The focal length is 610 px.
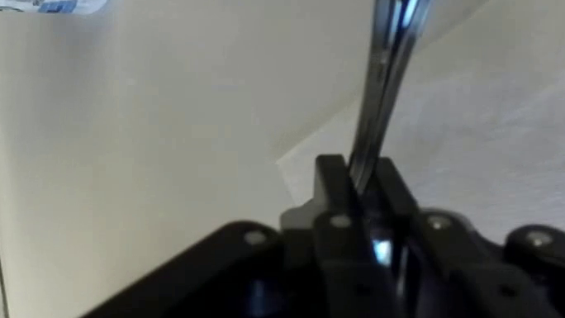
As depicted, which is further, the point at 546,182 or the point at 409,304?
the point at 546,182

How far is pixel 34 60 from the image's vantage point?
15.49 inches

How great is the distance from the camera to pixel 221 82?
29.6cm

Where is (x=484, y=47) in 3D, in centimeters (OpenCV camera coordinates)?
(7.3, -4.1, 22.3)

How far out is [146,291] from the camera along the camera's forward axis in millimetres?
103

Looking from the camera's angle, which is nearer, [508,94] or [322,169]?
[322,169]

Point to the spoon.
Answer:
(397,20)

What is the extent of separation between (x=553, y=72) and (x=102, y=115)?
244mm

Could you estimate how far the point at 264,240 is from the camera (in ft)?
0.391

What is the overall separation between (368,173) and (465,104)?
0.087 meters

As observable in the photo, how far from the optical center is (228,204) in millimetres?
298

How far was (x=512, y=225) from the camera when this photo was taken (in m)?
0.221

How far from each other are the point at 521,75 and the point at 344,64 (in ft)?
0.232

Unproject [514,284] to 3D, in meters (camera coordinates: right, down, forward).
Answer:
(0.037, 0.020, 0.102)

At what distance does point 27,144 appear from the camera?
404 mm

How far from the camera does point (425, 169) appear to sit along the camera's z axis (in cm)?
23.8

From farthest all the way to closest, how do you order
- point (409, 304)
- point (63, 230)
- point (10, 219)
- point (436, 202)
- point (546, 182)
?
point (10, 219), point (63, 230), point (436, 202), point (546, 182), point (409, 304)

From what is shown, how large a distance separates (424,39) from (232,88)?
98mm
